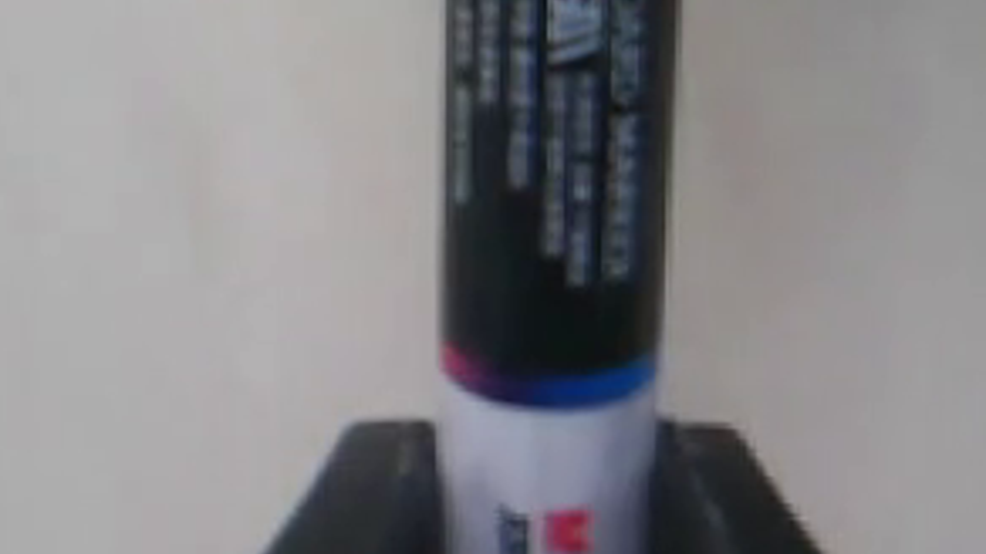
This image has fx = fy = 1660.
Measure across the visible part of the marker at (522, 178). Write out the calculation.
Real span ~ 1.3 cm
Edges: (443, 177), (666, 180)
Span in the image = sqrt((666 - 443)**2 + (180 - 177)**2) = 223 px
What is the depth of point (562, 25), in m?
0.09
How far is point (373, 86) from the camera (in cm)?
15.7
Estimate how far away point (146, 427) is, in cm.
17.0
